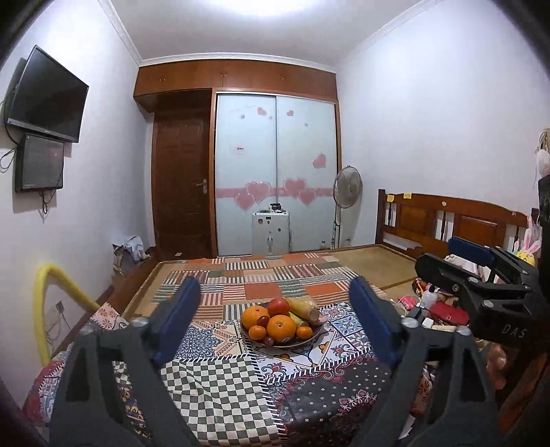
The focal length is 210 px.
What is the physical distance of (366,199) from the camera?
2.053 meters

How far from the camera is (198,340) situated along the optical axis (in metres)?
0.409

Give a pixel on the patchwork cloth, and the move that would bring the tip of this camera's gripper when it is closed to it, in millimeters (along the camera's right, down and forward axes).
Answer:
[212,385], offset (-112, 256, 150)

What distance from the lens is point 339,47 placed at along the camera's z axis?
5.742ft

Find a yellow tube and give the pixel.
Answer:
(41, 292)

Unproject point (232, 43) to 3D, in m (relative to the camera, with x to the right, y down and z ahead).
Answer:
(-0.491, -2.018, 1.721)

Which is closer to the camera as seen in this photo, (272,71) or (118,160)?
(118,160)

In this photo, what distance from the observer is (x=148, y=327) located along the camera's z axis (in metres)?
0.075

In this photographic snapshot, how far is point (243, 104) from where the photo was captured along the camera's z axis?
7.065ft

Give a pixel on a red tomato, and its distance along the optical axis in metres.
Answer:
[278,305], 0.447 metres

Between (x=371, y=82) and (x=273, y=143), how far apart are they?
131.6 cm

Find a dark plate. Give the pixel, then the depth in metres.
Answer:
[316, 334], 0.403 metres

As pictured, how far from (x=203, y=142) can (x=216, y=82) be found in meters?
0.899

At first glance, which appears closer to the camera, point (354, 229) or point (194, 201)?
point (354, 229)

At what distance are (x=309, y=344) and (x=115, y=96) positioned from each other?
2.464 m

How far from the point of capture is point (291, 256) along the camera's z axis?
5.220ft

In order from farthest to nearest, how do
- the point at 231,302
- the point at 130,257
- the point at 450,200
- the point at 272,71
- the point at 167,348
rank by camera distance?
the point at 272,71
the point at 130,257
the point at 450,200
the point at 231,302
the point at 167,348

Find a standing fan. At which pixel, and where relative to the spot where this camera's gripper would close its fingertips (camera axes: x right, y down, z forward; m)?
(346,188), offset (0.697, -0.362, 1.859)

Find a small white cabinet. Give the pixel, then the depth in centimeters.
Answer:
(271, 231), 204.2 centimeters

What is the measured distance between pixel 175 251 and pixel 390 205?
9.047 feet

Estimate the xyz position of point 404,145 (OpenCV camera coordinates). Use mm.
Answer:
(1074, -637, 1443)

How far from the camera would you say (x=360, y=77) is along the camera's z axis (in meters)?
1.827

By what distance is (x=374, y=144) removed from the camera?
184.1 centimetres
